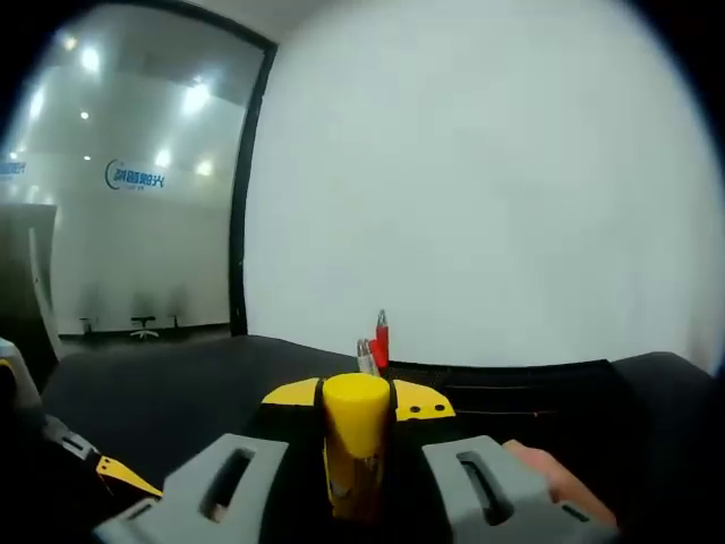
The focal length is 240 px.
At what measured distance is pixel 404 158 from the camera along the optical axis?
0.48 metres

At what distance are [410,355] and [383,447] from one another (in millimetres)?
407

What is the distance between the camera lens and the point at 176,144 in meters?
0.59

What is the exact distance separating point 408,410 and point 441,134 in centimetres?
52.0

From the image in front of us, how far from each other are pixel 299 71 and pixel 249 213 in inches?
25.17

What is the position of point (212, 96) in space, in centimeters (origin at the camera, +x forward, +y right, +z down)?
(67.6, -62.9, -74.5)

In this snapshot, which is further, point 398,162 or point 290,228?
point 290,228

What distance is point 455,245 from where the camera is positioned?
1.395 feet

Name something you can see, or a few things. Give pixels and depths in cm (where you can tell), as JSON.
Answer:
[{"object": "yellow glue stick", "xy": [356, 452], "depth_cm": 8.1}, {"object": "glass wall", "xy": [135, 227]}, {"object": "red pen", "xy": [382, 337], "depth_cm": 20.9}, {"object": "silver pen", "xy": [365, 357], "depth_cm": 19.8}]

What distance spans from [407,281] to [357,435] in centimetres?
41.0

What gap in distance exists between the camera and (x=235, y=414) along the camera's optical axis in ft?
0.82

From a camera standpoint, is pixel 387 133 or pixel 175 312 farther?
pixel 175 312

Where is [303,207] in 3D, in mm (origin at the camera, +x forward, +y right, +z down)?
(646, -158, -177)

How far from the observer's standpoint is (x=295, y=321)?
656 mm

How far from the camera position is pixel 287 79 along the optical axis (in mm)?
758

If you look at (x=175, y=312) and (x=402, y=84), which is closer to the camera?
(x=402, y=84)

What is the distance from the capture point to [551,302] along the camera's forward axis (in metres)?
0.32

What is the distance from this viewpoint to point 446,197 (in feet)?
1.42
